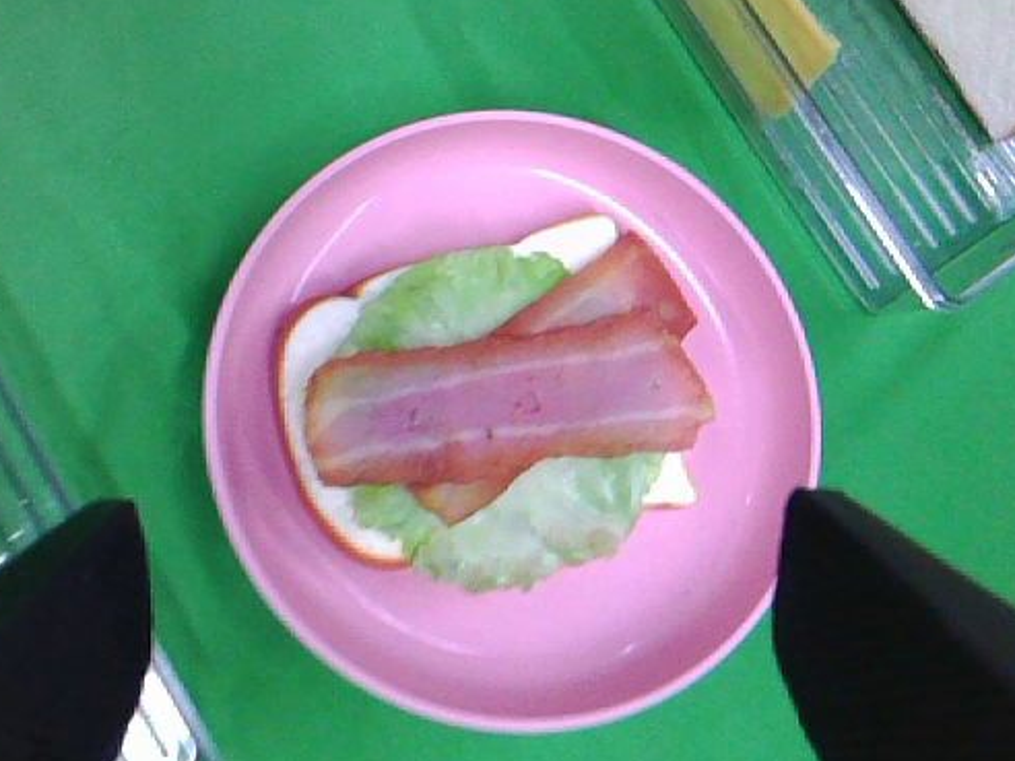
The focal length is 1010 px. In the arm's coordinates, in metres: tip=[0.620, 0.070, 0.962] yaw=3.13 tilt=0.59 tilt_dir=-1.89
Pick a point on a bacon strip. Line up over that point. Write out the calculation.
Bacon strip: pixel (609, 386)
Where the gripper would land: (309, 521)
Error right in the picture ≈ 0.095 m
Error up in the picture ≈ 0.045 m
Picture right, in the arm's axes = (cos(yaw), sin(yaw)) = (cos(3.13), sin(3.13)) = (-1.000, 0.012)
Picture up, in the arm's axes = (-sin(yaw), cos(yaw)) = (-0.012, -1.000)
Move = error right × picture right + error up × picture up = 0.095 × (-1.000, 0.012) + 0.045 × (-0.012, -1.000) = (-0.096, -0.044) m
New position = tip + move = (0.620, 0.070) + (-0.096, -0.044) = (0.524, 0.026) m
Distance to move = √((-0.096)² + (-0.044)²) = 0.106 m
Lined up already (within 0.02 m)? 0.106 ≥ 0.02, so no
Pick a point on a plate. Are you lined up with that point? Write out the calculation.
Plate: pixel (613, 634)
Where the gripper would land: (309, 521)
Error right in the picture ≈ 0.105 m
Error up in the picture ≈ -0.037 m
Picture right, in the arm's axes = (cos(yaw), sin(yaw)) = (cos(3.13), sin(3.13)) = (-1.000, 0.012)
Picture up, in the arm's axes = (-sin(yaw), cos(yaw)) = (-0.012, -1.000)
Move = error right × picture right + error up × picture up = 0.105 × (-1.000, 0.012) + (-0.037) × (-0.012, -1.000) = (-0.105, 0.038) m
New position = tip + move = (0.620, 0.070) + (-0.105, 0.038) = (0.515, 0.108) m
Distance to move = √((-0.105)² + 0.038²) = 0.112 m
Lined up (within 0.02 m)? 0.112 ≥ 0.02, so no
